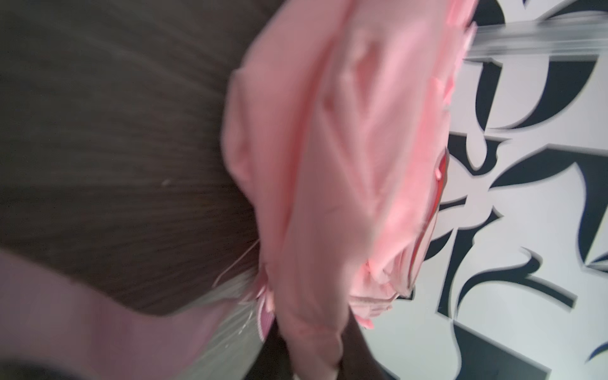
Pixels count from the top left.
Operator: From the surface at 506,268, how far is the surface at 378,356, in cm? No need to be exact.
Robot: 31 centimeters
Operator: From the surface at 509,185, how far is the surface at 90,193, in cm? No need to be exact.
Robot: 52 centimeters
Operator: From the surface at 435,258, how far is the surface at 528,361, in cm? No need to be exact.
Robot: 19 centimeters
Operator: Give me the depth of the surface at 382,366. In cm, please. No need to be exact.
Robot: 47 centimeters
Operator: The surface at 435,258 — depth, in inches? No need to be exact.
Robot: 17 inches
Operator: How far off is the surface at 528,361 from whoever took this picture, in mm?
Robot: 355 millimeters
